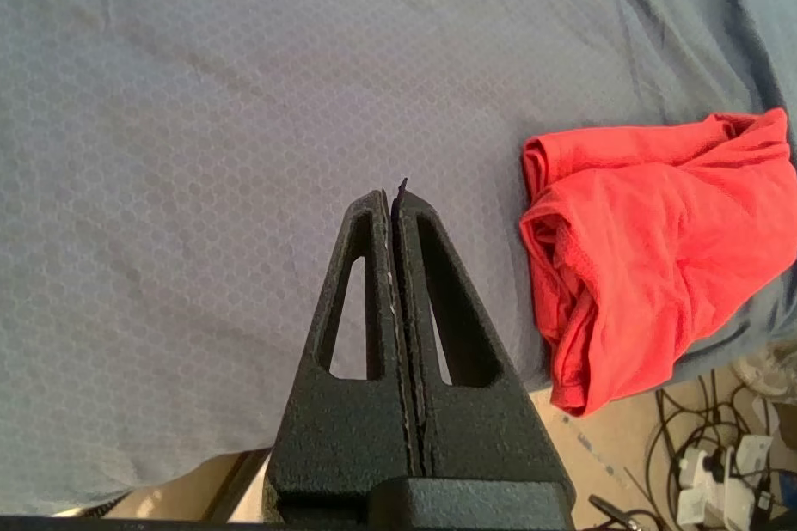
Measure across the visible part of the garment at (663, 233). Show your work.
True size ≈ 16.3 cm
Opposite edges: (645, 126), (685, 353)
Apparent size = sqrt((685 - 645)^2 + (353 - 126)^2) = 230 px
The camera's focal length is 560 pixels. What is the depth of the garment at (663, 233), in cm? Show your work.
Distance from the camera = focal length * true size / apparent size = 560 * 16.3 / 230 = 39.7 cm
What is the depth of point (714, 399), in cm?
112.5
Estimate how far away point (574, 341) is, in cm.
34.2
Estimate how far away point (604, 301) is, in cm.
33.0
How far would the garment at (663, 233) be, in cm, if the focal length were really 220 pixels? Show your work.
Distance from the camera = focal length * true size / apparent size = 220 * 16.3 / 230 = 15.6 cm
